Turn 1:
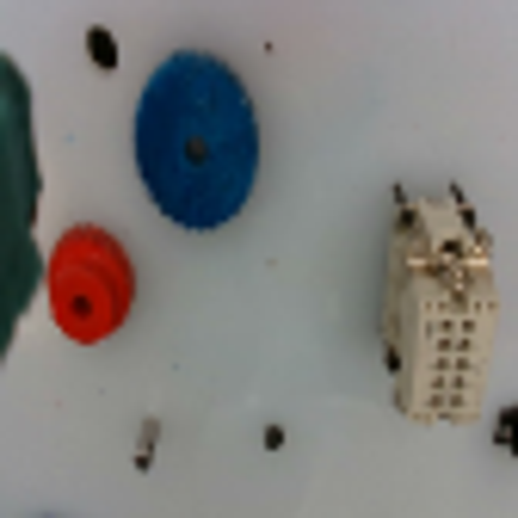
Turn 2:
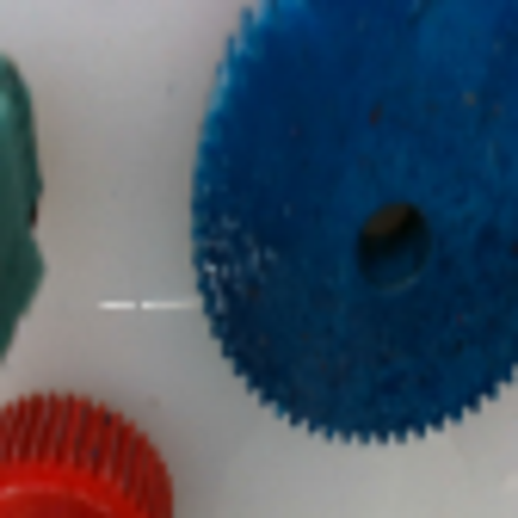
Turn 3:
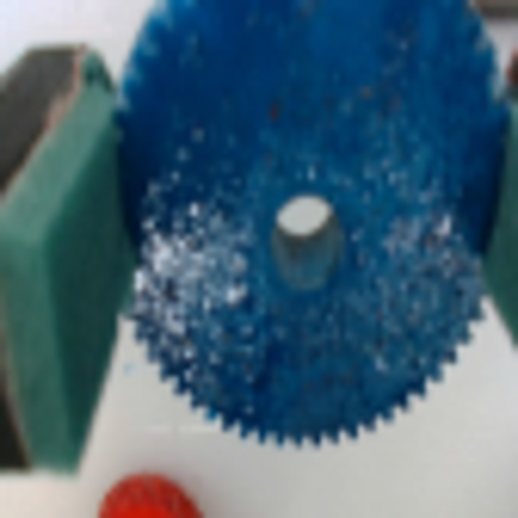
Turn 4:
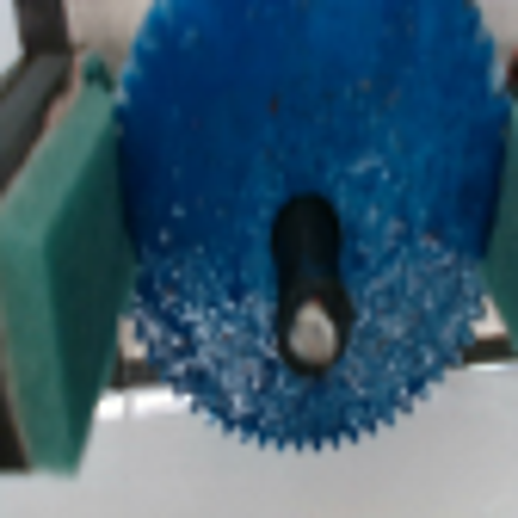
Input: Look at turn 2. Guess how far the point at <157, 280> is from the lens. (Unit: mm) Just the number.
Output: 285
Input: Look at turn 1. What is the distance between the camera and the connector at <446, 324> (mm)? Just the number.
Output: 218
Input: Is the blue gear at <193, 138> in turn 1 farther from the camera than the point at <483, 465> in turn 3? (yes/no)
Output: no
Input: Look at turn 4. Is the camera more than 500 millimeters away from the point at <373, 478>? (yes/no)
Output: no
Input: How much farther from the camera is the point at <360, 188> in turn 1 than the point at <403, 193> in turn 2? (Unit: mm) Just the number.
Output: 55
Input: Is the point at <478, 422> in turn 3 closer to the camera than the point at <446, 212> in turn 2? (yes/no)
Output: no
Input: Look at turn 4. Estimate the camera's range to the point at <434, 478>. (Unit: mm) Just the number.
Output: 251
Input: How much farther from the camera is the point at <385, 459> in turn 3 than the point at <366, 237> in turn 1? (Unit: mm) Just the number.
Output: 53
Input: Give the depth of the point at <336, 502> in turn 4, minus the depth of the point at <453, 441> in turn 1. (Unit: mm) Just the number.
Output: -89
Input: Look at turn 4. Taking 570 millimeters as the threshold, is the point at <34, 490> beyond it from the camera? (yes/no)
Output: no
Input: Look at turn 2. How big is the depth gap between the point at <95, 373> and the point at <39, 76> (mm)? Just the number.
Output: 70
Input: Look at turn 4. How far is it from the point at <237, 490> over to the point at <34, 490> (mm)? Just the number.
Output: 126
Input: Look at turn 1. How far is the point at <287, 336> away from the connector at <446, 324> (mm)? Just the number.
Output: 136
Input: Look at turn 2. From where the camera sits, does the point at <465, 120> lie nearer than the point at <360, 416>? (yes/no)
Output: yes
